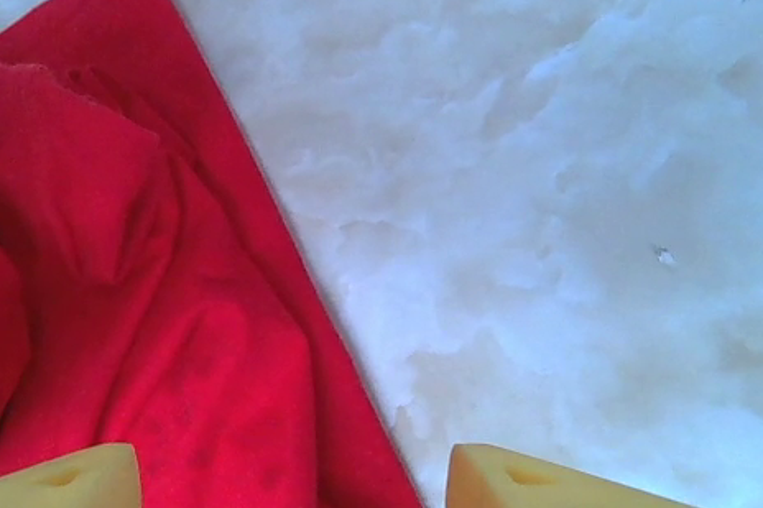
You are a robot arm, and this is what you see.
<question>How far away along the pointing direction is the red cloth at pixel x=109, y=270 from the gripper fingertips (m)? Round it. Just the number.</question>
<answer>0.11</answer>
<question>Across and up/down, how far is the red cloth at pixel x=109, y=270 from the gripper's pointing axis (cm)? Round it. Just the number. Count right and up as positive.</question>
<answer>[-6, -3]</answer>
